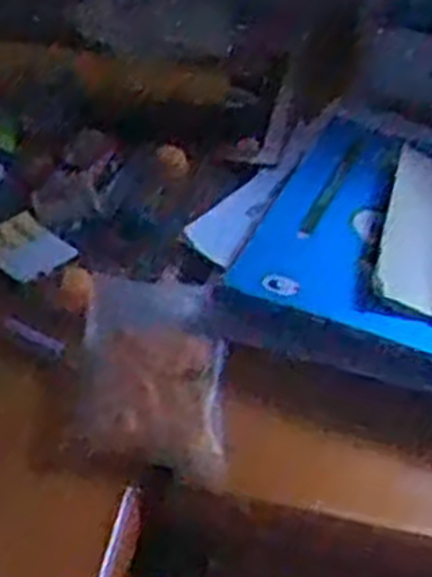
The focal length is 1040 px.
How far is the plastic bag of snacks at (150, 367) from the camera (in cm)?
47.6
